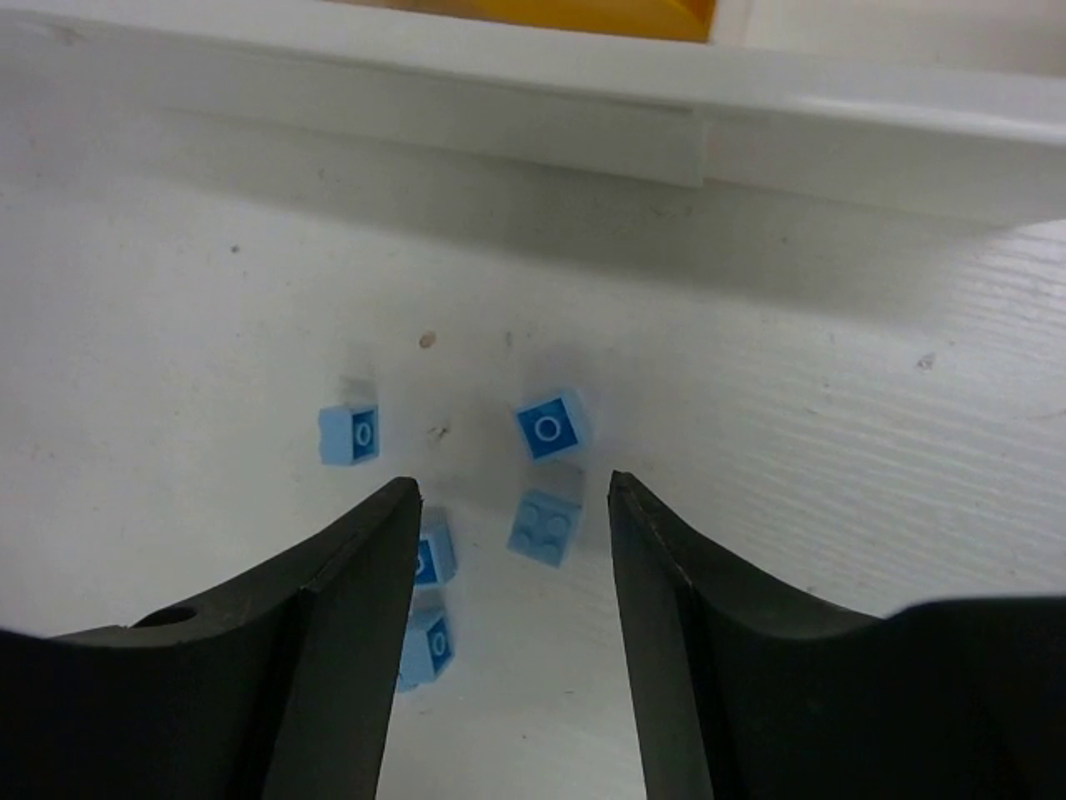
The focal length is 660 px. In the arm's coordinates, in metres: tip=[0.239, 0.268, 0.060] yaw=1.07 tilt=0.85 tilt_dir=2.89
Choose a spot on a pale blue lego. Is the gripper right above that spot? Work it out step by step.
Pale blue lego: pixel (545, 520)
Where the gripper would land: (552, 466)
Gap right in the image ≈ 0.000 m
Gap up in the image ≈ -0.014 m
Image right, in the arm's axes = (cos(yaw), sin(yaw)) = (cos(1.07), sin(1.07)) = (0.480, 0.877)
Image up, in the arm's axes = (-sin(yaw), cos(yaw)) = (-0.877, 0.480)
Move = gap right × image right + gap up × image up = 0.000 × (0.480, 0.877) + (-0.014) × (-0.877, 0.480) = (0.012, -0.007) m
New position = tip + move = (0.239, 0.268) + (0.012, -0.007) = (0.251, 0.261) m
Distance to move = √(0.012² + (-0.007)²) = 0.014 m
Lined up (within 0.02 m)? 0.014 < 0.02, so yes
